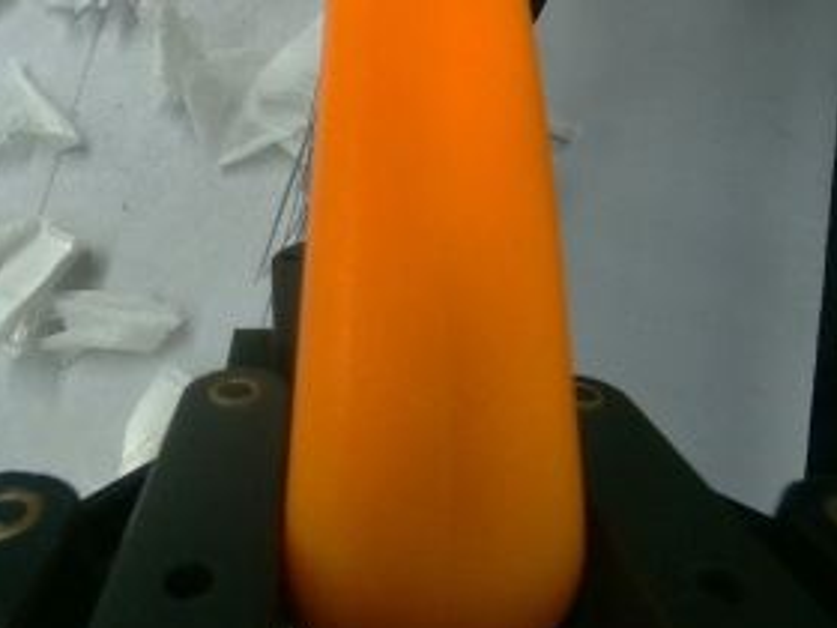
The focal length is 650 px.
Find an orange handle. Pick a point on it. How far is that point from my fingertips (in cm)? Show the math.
Where the fingertips would meet: pixel (354, 330), depth ≈ 10.8 cm
Orange handle: pixel (434, 491), depth ≈ 6.1 cm
Ahead = object depth − fingertip depth = 6.1 − 10.8 = -4.7 cm
Right of the fingertips ≈ 0.6 cm
Down from the fingertips ≈ 1.7 cm
Straight-line distance = √(ahead² + right² + down²) = √((-4.7)² + 0.6² + 1.7²) = 5.0 cm
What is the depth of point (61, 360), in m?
0.166
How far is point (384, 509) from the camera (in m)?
0.061
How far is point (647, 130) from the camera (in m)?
0.169
